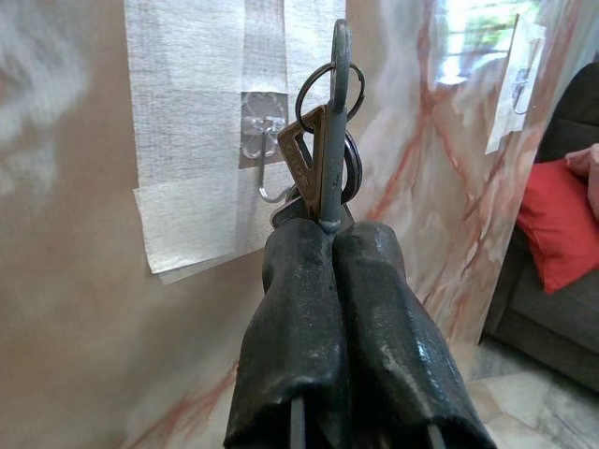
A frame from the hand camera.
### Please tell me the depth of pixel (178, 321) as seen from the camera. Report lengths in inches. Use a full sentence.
The z-distance from the camera to pixel (178, 321) is 5.3 in.

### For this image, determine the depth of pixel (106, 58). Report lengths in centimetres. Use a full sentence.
Pixel (106, 58) sits 9.1 cm from the camera.

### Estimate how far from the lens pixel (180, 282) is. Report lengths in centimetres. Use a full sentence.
The camera sees pixel (180, 282) at a depth of 12.8 cm.

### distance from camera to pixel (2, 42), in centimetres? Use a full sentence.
The distance between the lens and pixel (2, 42) is 7.7 cm.

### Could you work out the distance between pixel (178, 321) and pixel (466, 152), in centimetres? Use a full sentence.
Measured point to point, pixel (178, 321) and pixel (466, 152) are 24.7 cm apart.

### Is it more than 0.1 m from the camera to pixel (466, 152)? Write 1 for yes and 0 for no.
1

